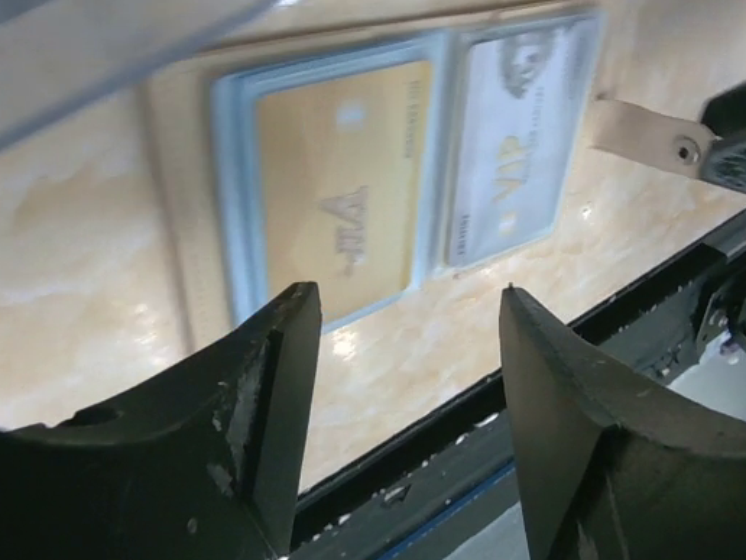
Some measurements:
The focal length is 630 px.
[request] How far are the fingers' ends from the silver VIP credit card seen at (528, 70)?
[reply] 10 cm
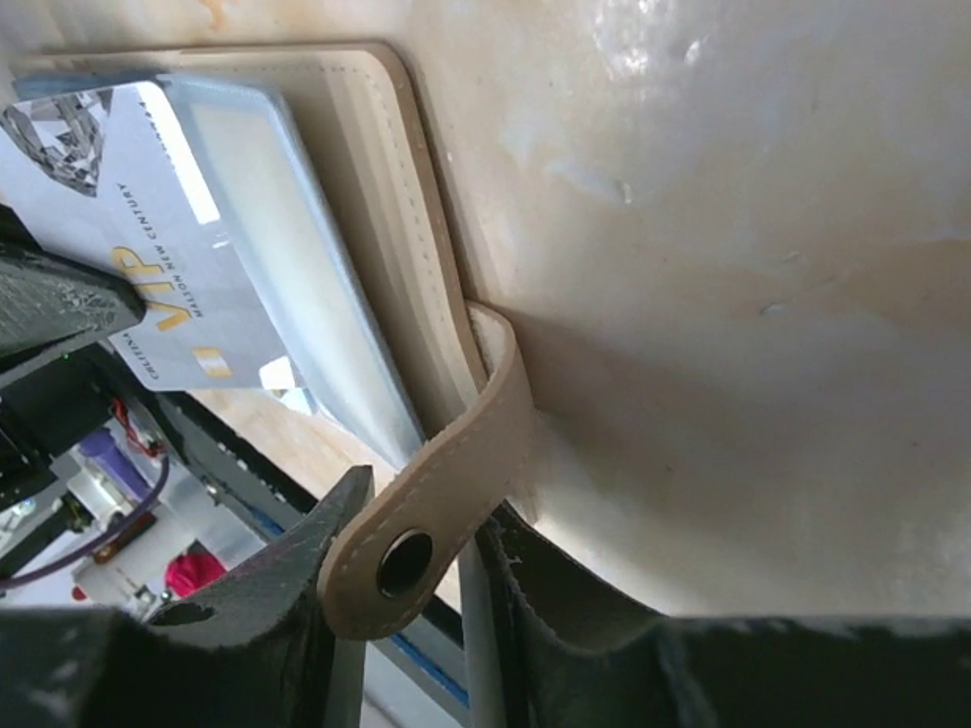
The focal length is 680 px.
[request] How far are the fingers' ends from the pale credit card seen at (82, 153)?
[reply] 10 cm
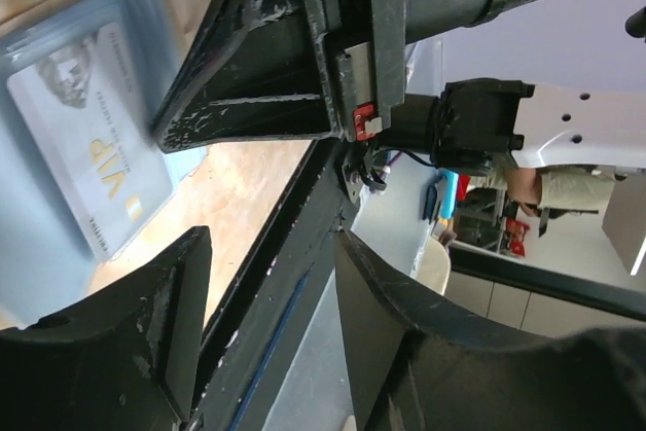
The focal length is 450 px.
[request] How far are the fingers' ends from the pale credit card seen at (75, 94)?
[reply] 9 cm
